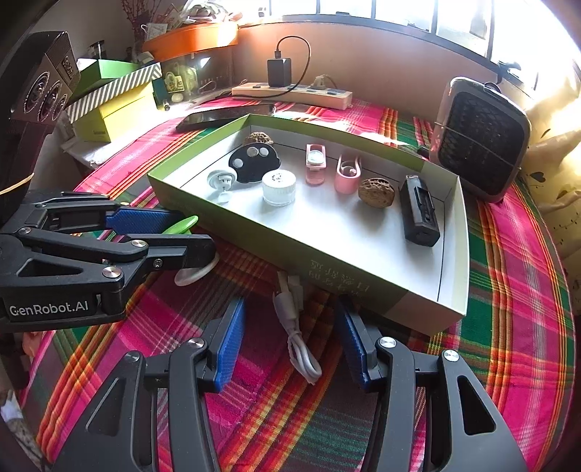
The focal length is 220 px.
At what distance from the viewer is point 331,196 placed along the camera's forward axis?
0.185 meters

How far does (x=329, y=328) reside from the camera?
11.8 centimetres

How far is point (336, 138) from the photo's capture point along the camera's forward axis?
0.204m

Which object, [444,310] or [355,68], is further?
[355,68]

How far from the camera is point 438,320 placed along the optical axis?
3.69 inches

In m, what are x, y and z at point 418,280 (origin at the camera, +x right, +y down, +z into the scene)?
(0.089, 0.025, 0.133)

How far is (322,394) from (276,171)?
16.2 cm

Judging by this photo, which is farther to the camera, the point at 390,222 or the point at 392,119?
the point at 392,119

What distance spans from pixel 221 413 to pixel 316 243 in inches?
4.84

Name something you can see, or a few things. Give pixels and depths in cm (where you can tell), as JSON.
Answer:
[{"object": "tray", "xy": [254, 232], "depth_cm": 12.5}, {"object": "white USB cable", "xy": [298, 345]}]

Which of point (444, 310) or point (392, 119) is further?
point (392, 119)

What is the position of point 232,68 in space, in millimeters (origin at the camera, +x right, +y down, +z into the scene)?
(-166, -516, 494)

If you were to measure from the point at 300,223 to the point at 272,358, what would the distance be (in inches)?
3.83

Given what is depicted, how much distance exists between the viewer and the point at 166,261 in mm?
96

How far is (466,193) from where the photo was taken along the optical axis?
0.200 m

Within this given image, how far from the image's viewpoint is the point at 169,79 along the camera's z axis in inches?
17.03

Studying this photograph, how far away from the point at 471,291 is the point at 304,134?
0.216m

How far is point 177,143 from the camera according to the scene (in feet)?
0.890
